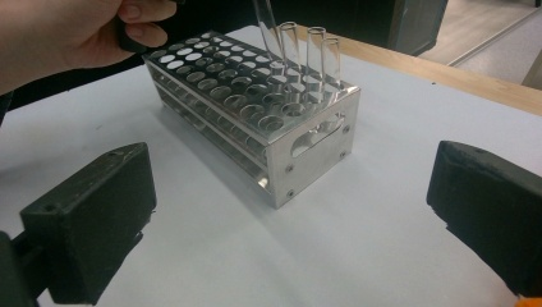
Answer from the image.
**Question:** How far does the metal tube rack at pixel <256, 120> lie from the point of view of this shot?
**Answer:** around 0.211 metres

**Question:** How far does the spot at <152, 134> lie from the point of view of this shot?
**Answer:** around 0.334 metres

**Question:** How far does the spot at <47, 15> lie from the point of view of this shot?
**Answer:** around 0.209 metres

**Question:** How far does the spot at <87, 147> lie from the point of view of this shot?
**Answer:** around 0.328 metres

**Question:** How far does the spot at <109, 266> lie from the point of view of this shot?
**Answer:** around 0.062 metres

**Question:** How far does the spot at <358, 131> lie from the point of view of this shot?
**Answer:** around 0.305 metres

